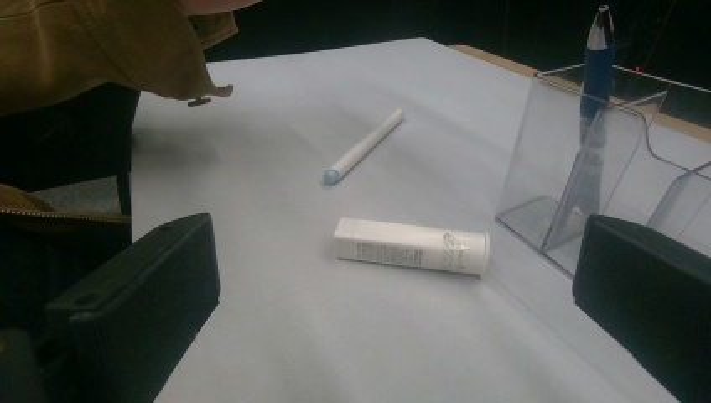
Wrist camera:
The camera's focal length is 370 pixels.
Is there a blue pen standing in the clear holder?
Yes, a blue pen is in it.

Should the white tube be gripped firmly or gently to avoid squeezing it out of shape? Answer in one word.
Gently

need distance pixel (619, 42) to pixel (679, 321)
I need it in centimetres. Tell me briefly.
209.4 centimetres

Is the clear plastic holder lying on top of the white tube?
No, it's off to the side.

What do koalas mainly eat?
Koalas mainly eat eucalyptus leaves.

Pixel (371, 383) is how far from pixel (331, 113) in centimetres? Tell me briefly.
30.4 centimetres

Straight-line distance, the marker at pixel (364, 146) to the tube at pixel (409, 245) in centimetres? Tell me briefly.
~14.0 centimetres

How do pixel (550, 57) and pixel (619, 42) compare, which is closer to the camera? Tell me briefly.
That's pixel (550, 57).

